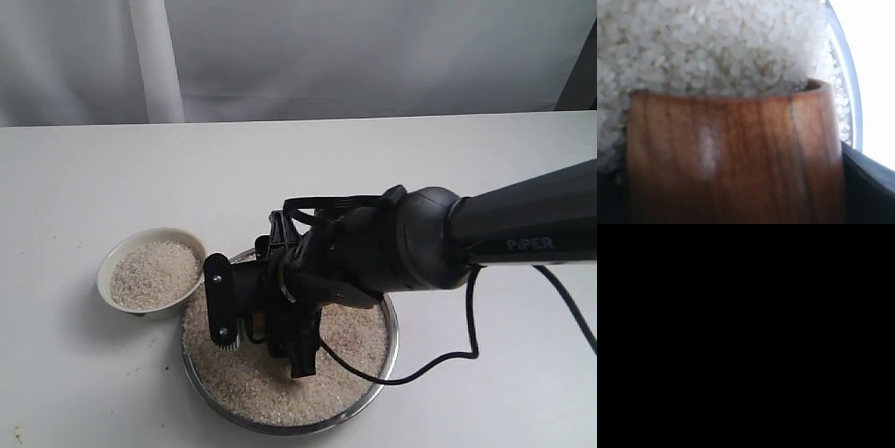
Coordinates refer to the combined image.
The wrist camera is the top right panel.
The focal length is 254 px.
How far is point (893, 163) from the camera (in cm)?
23.5
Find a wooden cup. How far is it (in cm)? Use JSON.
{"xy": [730, 152], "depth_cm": 6.6}
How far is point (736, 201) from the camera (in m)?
0.066
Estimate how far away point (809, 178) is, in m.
0.072
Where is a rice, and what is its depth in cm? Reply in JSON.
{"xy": [720, 38], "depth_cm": 8.2}
